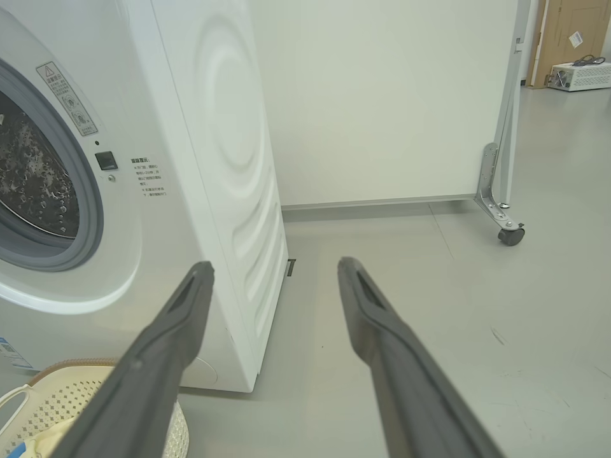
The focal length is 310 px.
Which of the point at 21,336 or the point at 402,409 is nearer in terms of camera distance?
the point at 402,409

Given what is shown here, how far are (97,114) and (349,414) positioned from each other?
581mm

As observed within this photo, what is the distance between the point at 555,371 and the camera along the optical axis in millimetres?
590

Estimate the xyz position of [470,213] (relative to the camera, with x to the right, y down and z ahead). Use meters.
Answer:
(0.526, -0.050, 1.070)

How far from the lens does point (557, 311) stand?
0.701m

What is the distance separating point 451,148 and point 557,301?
47.0cm

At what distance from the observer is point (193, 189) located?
37.1cm

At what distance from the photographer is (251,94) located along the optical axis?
22.92 inches

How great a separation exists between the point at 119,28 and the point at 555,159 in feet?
5.254

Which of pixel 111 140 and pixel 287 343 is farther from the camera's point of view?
pixel 287 343

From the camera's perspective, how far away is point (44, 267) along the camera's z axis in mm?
475

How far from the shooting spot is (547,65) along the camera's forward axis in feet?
7.926

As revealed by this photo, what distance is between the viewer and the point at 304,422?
54.7 cm

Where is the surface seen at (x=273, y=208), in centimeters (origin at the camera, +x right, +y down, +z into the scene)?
(-7.8, -5.0, 75.7)

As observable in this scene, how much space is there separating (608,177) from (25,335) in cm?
176.1

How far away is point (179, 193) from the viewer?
1.155 ft

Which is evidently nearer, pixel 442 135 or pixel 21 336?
pixel 21 336

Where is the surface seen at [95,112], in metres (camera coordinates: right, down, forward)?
(-0.230, -0.129, 0.326)

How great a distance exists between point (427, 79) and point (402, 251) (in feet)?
1.534

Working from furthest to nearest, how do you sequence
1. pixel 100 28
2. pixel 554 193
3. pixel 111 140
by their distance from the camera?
pixel 554 193, pixel 111 140, pixel 100 28

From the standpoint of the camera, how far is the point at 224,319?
46.6 centimetres

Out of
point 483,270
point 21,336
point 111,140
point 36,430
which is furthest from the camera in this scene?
point 483,270

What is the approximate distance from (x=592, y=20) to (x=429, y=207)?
2398mm
